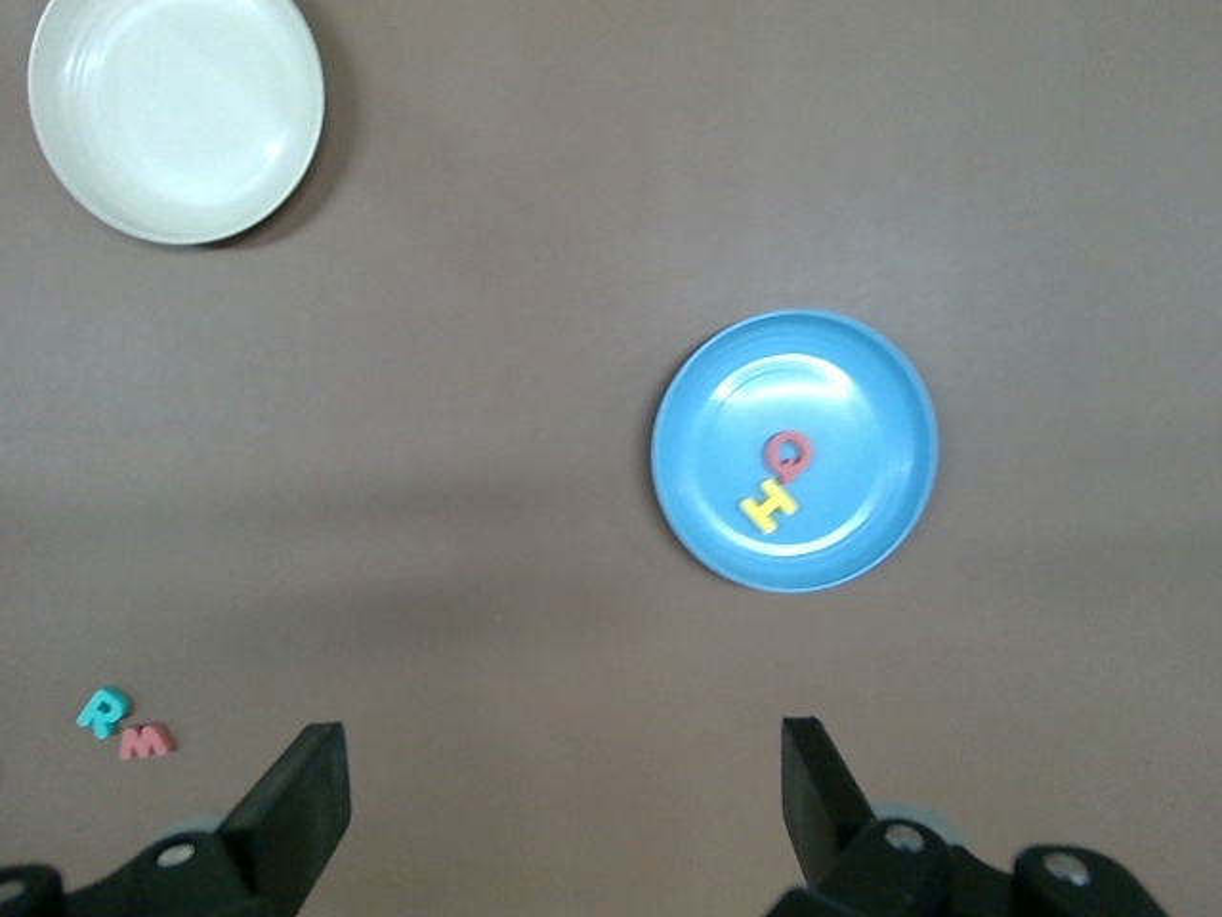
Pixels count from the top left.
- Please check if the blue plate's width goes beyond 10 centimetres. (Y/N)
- Y
